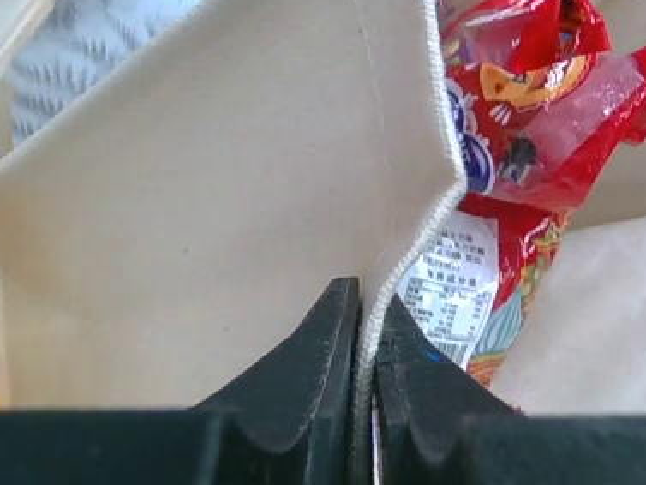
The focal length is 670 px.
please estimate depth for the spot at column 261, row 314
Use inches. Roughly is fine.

7

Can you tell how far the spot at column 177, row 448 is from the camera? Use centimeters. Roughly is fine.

4

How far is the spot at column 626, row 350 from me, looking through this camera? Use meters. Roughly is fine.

0.26

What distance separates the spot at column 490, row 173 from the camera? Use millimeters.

199

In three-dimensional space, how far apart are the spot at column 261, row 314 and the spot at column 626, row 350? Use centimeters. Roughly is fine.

16

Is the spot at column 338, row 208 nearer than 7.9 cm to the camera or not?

no

